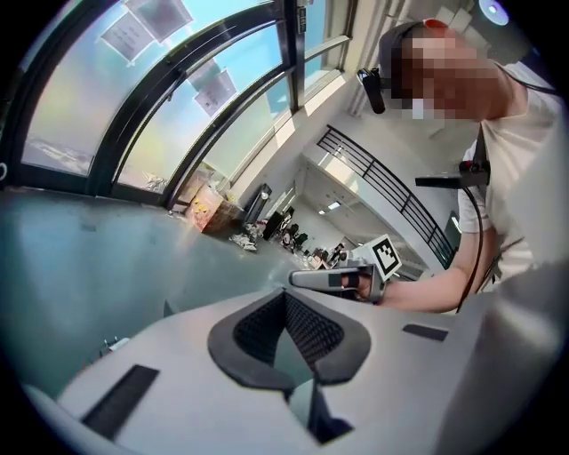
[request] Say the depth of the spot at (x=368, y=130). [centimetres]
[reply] 298.8 cm or so.
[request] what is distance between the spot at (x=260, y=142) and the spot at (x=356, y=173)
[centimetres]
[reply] Close to 243.7 cm.
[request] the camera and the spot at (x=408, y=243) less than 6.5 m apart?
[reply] Yep.
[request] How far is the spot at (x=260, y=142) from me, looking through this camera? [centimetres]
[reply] It's roughly 204.4 cm from the lens.
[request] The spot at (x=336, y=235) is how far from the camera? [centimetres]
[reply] About 647.8 cm.
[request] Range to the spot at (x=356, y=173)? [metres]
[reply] Roughly 3.005 m from the viewpoint.
